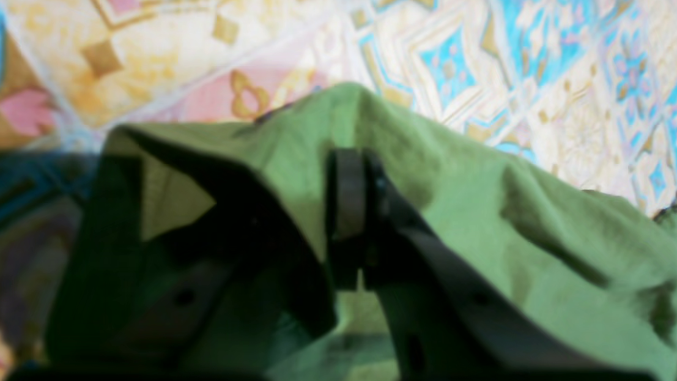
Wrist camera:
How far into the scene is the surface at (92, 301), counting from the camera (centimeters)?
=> About 8.1 centimeters.
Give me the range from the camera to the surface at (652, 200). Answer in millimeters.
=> About 265 millimeters.
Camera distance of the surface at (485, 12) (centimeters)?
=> About 16.3 centimeters.
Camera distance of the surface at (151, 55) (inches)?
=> About 3.8 inches.
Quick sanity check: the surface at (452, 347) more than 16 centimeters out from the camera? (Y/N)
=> N.
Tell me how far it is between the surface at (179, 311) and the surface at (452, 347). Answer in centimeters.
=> About 5.1 centimeters.
